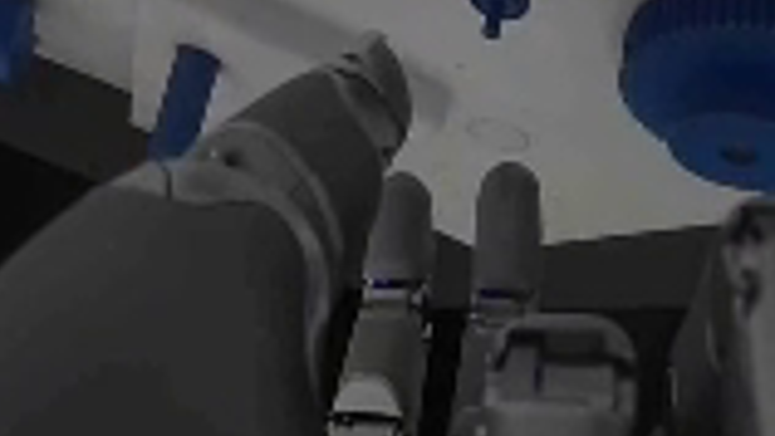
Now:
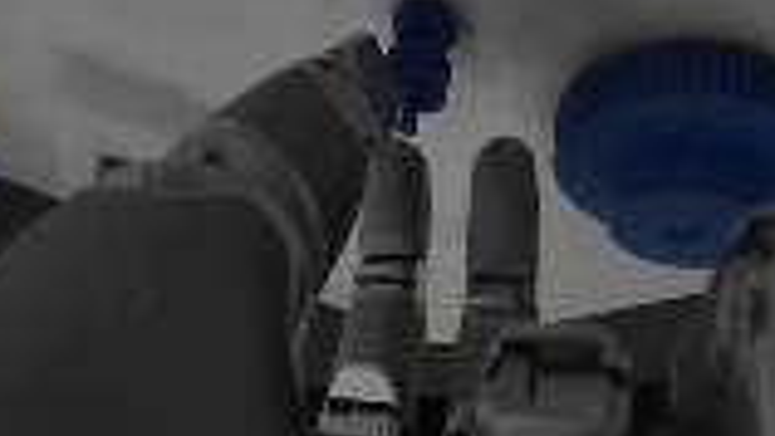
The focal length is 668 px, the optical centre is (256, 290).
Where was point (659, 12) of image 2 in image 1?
out of view
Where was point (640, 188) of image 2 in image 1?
[700, 108]
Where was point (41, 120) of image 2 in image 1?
[120, 8]
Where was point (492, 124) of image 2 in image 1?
[566, 35]
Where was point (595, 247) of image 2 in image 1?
[654, 161]
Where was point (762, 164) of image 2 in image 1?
out of view
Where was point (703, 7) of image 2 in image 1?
out of view
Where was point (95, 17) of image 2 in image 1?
out of view
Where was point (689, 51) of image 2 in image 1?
out of view
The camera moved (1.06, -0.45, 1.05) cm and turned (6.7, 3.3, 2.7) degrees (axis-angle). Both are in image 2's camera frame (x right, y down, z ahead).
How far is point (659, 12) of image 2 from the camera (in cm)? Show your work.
Same point in image 1: out of view, so can't triangulate
Depth ≈ 10.4 cm
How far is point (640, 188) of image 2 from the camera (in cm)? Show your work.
Same point in image 1: (700, 108)
Lens distortion: too large to triangulate
Depth ≈ 12.4 cm
